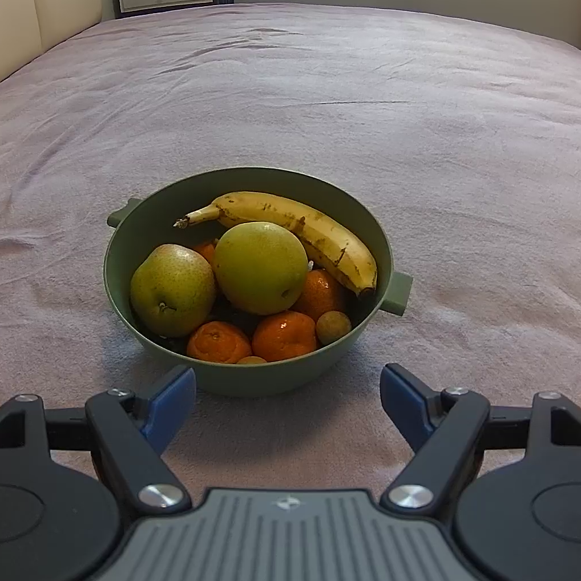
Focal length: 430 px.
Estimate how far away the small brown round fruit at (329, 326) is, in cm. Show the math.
Physical span ≈ 2.5 cm
Edges: (316, 334), (347, 317)
Span in pixels = sqrt((347 - 316)^2 + (334 - 317)^2) = 35 px
Distance from the camera = focal length * physical span / span in pixels = 430 * 2.5 / 35 = 30.7 cm
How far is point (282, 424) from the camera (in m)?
0.272
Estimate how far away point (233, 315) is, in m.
0.311
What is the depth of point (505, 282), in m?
0.357
